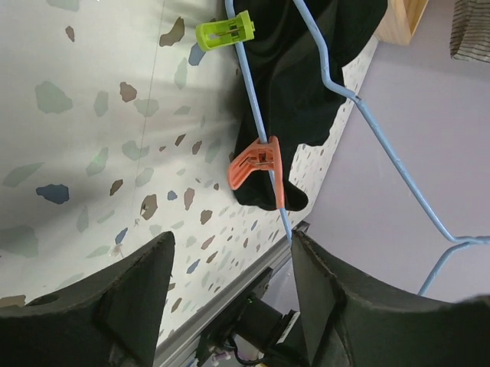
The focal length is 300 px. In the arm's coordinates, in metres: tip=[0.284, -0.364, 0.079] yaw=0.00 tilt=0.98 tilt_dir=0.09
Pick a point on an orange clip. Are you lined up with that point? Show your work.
Orange clip: pixel (259, 157)
Where the gripper would land if lowered vertically: (138, 181)
Gap right in the picture ≈ 0.067 m
Gap up in the picture ≈ -0.006 m (as if seen from straight overhead; perspective puts the point's pixel above the landing spot)
Picture right, in the arm's axes = (cos(yaw), sin(yaw)) = (cos(0.00), sin(0.00)) = (1.000, 0.000)
Picture up, in the arm's axes = (-sin(yaw), cos(yaw)) = (0.000, 1.000)
Move = gap right × picture right + gap up × picture up = 0.067 × (1.000, 0.000) + (-0.006) × (0.000, 1.000) = (0.067, -0.006) m
New position = tip + move = (0.284, -0.364) + (0.067, -0.006) = (0.351, -0.370) m
Distance to move = √(0.067² + (-0.006)²) = 0.067 m
Lined up (within 0.02 m)? 0.067 ≥ 0.02, so no
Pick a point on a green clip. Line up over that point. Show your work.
Green clip: pixel (215, 34)
Where the gripper would land if lowered vertically: (138, 181)
Gap right in the picture ≈ 0.064 m
Gap up in the picture ≈ 0.068 m
Picture right, in the arm's axes = (cos(yaw), sin(yaw)) = (cos(0.00), sin(0.00)) = (1.000, 0.000)
Picture up, in the arm's axes = (-sin(yaw), cos(yaw)) = (0.000, 1.000)
Move = gap right × picture right + gap up × picture up = 0.064 × (1.000, 0.000) + 0.068 × (0.000, 1.000) = (0.064, 0.068) m
New position = tip + move = (0.284, -0.364) + (0.064, 0.068) = (0.348, -0.296) m
Distance to move = √(0.064² + 0.068²) = 0.093 m
Lined up before moving (within 0.02 m)? 0.093 ≥ 0.02, so no
